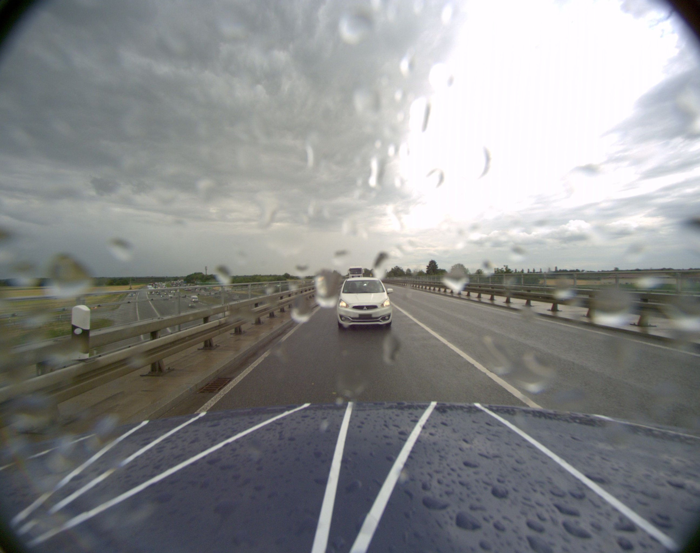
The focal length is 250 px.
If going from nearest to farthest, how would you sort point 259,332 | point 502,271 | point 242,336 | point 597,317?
point 242,336 < point 259,332 < point 597,317 < point 502,271

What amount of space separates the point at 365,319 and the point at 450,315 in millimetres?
4540

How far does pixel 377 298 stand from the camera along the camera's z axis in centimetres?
783

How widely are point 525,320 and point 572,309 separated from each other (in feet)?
4.17

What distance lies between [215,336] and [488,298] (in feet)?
47.1

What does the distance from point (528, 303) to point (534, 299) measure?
0.83 ft

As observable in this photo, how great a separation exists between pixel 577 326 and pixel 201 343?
945cm

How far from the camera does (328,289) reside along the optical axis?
27796 mm

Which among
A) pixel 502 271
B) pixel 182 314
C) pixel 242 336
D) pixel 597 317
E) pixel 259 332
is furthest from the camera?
pixel 502 271

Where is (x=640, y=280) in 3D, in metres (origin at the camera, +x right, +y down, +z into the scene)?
(10.45, 0.06, 8.86)

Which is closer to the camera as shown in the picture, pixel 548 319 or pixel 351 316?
pixel 351 316

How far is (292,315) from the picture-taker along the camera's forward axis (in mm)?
10272

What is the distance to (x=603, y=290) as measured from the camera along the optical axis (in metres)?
10.2

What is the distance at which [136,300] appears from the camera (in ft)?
15.1

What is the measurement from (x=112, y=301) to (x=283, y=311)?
6378mm

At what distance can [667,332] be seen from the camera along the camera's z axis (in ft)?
19.2

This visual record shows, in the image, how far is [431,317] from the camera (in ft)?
30.3

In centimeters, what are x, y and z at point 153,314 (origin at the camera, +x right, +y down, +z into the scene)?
(-401, 71, 498)

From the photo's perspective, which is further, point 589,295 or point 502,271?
point 502,271

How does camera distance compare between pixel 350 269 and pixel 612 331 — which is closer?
pixel 612 331

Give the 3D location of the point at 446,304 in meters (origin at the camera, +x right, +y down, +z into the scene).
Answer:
(5.05, 1.32, 13.10)

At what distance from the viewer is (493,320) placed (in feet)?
27.6

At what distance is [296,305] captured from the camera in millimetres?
13013
